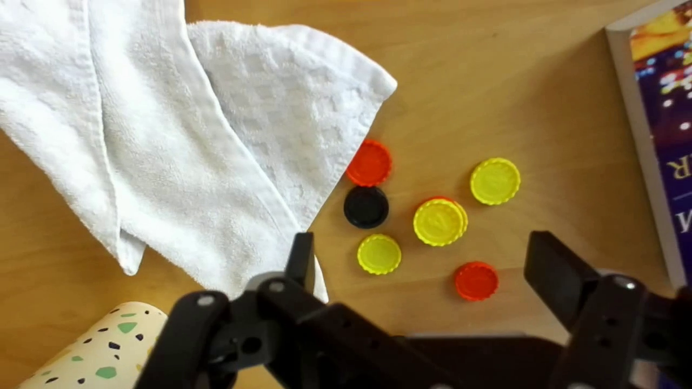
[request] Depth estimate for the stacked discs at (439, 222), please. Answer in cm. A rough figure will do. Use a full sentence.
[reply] The stacked discs at (439, 222) has a depth from the camera of 26 cm.
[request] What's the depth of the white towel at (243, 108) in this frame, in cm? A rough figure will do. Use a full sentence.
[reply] In this image, the depth of the white towel at (243, 108) is roughly 25 cm.
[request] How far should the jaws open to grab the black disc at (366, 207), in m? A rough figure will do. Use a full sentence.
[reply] The real-world width of the black disc at (366, 207) is close to 0.03 m.
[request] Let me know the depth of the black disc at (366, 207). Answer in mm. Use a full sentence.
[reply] The z-distance from the camera to the black disc at (366, 207) is 275 mm.
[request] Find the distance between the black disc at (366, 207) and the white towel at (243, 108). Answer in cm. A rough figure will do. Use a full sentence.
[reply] A string stretched from the black disc at (366, 207) to the white towel at (243, 108) would measure 10 cm.
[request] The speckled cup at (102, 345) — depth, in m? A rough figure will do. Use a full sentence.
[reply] Measured from the camera, the speckled cup at (102, 345) is 0.29 m away.
